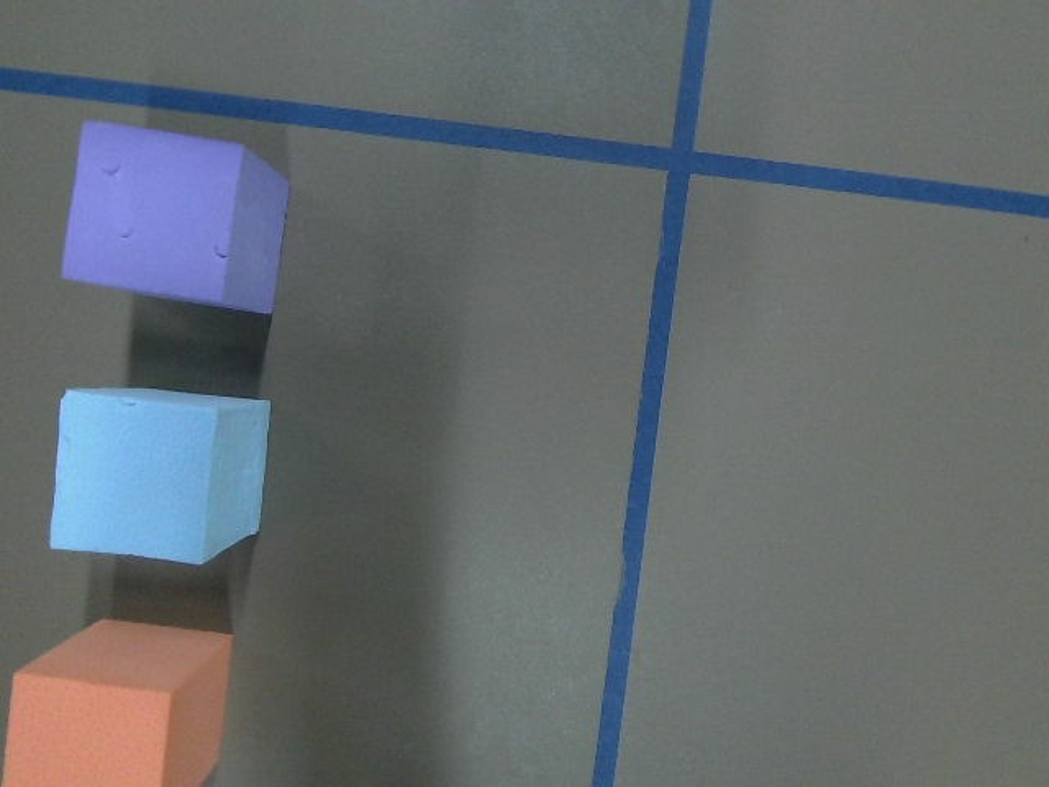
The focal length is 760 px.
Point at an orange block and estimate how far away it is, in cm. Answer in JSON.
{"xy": [122, 705], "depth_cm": 27.7}
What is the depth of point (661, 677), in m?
0.353
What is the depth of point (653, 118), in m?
0.344
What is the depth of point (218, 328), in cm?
34.4
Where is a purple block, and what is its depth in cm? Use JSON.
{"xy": [176, 213], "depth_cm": 28.1}
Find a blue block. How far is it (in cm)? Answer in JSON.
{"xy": [161, 468], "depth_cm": 27.8}
